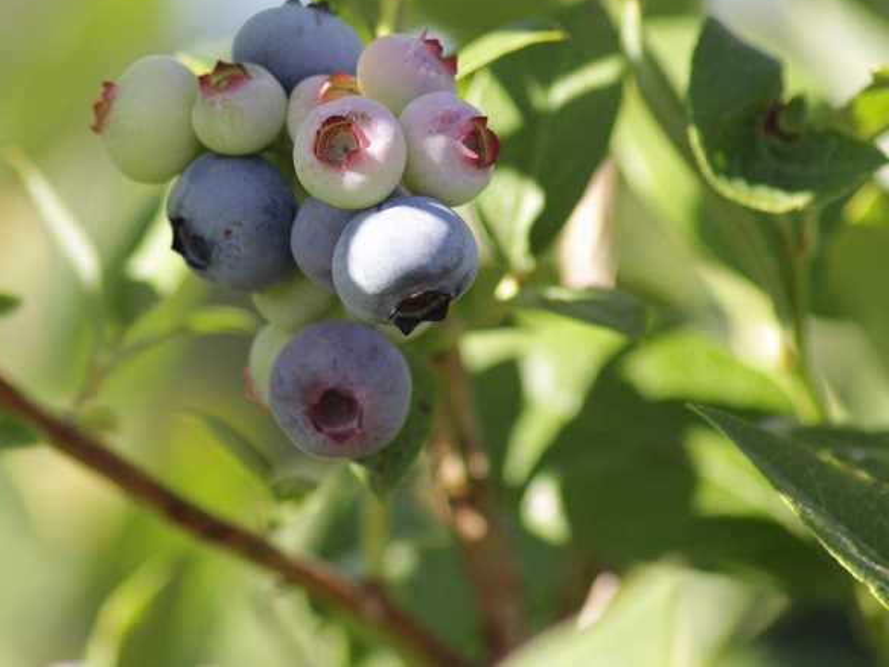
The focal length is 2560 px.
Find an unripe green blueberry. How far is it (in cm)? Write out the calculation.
Pixel: (148, 119)
Opposite edges: (145, 181), (152, 55)
Span in the image = √((152 - 145)² + (181 - 55)²) = 126 px
Real span ≈ 1.3 cm
Distance from the camera = focal length · real span / span in the image = 2560 · 1.3 / 126 = 26.4 cm
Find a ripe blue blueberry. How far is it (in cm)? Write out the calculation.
Pixel: (340, 390)
Opposite edges: (271, 372), (410, 408)
Span in the image = √((410 - 271)² + (408 - 372)²) = 144 px
Real span ≈ 1.4 cm
Distance from the camera = focal length · real span / span in the image = 2560 · 1.4 / 144 = 24.9 cm
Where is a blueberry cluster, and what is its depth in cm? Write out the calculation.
Pixel: (344, 210)
Opposite edges: (248, 23), (395, 434)
Span in the image = √((395 - 248)² + (434 - 23)²) = 436 px
Real span ≈ 4.5 cm
Distance from the camera = focal length · real span / span in the image = 2560 · 4.5 / 436 = 26.4 cm
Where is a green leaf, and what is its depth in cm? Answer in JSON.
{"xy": [547, 130], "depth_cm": 31.7}
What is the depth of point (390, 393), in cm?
25.9
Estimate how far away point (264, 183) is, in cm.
26.5
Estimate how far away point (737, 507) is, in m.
0.352
